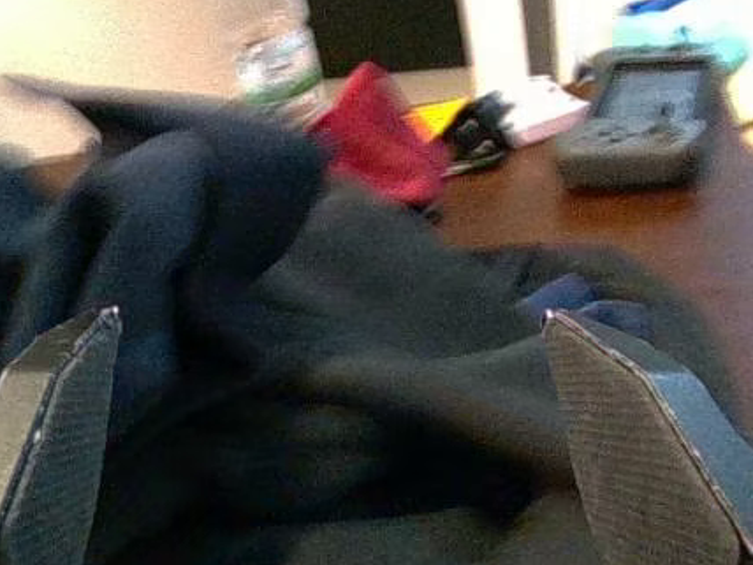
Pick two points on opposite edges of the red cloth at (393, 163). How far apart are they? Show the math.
Real span ≈ 8.1 cm
Edge pixels: (338, 97), (426, 202)
Apparent span = √((426 - 338)² + (202 - 97)²) = 137 px
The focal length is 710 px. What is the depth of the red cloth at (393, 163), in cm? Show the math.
Distance from the camera = focal length · real span / apparent span = 710 · 8.1 / 137 = 42.0 cm
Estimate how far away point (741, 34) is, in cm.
100.1
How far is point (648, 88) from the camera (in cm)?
55.4
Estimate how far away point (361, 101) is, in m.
0.391
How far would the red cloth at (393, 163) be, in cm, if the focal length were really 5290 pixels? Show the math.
Distance from the camera = focal length · real span / apparent span = 5290 · 8.1 / 137 = 312.8 cm
